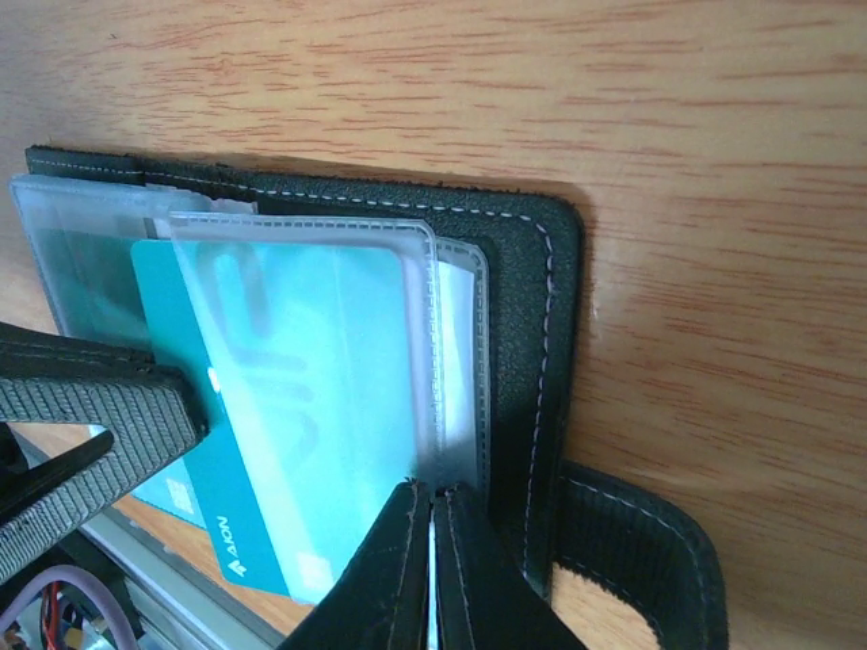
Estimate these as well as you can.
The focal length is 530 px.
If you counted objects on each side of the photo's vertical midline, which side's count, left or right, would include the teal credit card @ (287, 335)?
left

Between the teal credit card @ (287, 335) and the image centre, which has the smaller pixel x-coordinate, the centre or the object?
the object

